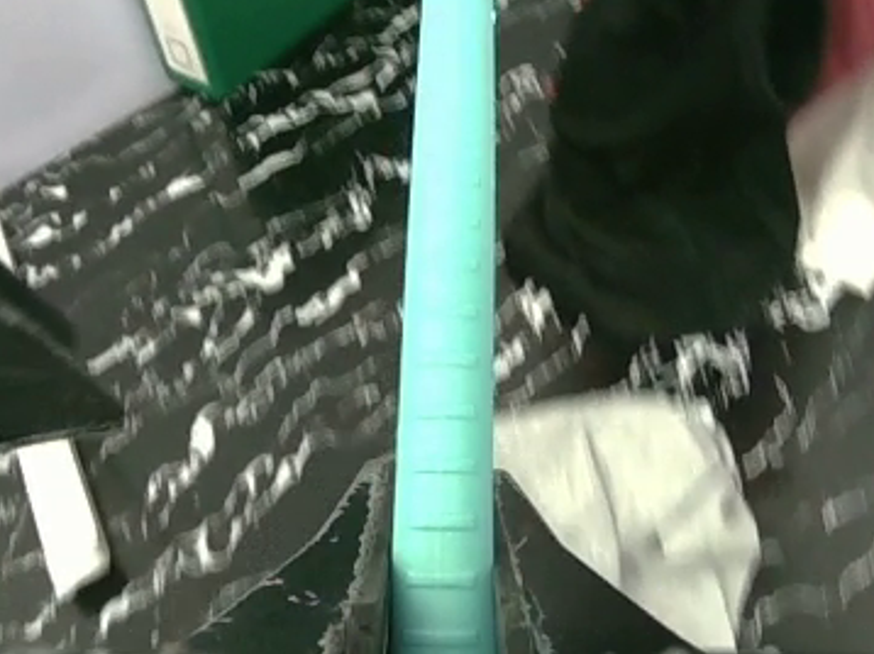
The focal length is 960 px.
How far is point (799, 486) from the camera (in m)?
0.52
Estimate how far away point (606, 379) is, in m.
0.58
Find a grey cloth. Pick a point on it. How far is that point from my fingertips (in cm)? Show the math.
Where the fingertips would meet: at (440, 491), depth ~ 14.9 cm
Grey cloth: at (628, 477), depth ~ 47.1 cm
Ahead = object depth - fingertip depth = 47.1 - 14.9 = 32.2 cm
Right of the fingertips ~ 8.9 cm
Down from the fingertips ~ 3.5 cm
Total distance = sqrt(ahead**2 + right**2 + down**2) = sqrt(32.2**2 + 8.9**2 + 3.5**2) = 33.6 cm
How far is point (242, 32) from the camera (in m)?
0.78
